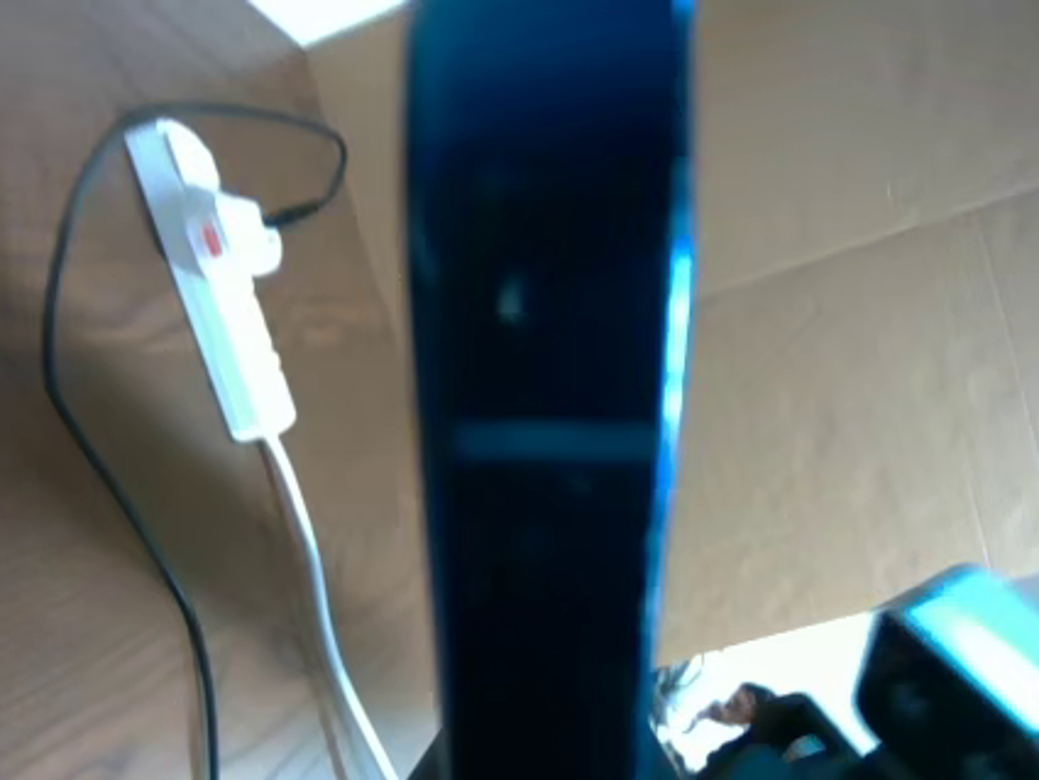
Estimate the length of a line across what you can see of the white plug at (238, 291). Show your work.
Physical size ≈ 20.6 cm
Edge pixels: (177, 123), (288, 426)
Apparent size = √((288 − 177)² + (426 − 123)²) = 323 px
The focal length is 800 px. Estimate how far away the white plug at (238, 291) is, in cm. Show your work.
Depth = focal length × physical size ÷ apparent size = 800 × 20.6 ÷ 323 = 51.0 cm
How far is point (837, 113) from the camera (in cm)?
82.8
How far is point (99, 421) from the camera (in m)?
0.399
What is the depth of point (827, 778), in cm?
18.7
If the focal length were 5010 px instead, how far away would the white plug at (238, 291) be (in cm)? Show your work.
Depth = focal length × physical size ÷ apparent size = 5010 × 20.6 ÷ 323 = 319.5 cm
